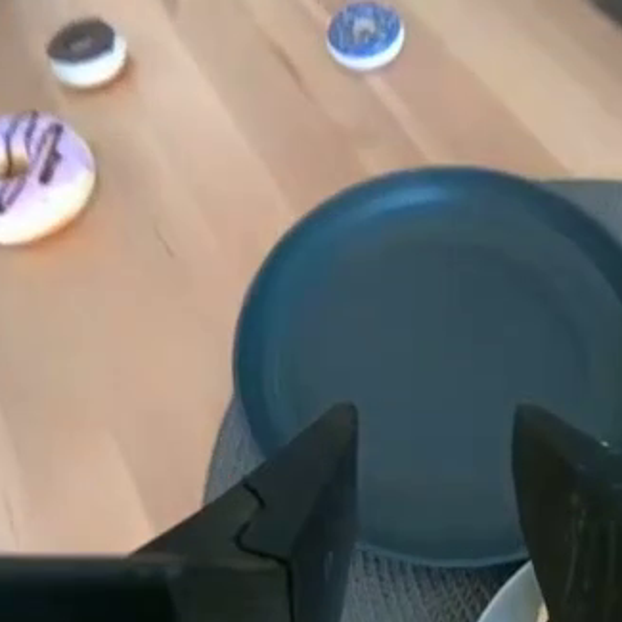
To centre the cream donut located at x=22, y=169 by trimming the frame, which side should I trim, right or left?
Right.
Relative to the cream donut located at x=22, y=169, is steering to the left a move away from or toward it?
Toward.
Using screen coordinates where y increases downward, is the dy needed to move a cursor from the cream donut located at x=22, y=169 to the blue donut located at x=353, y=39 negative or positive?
Negative.
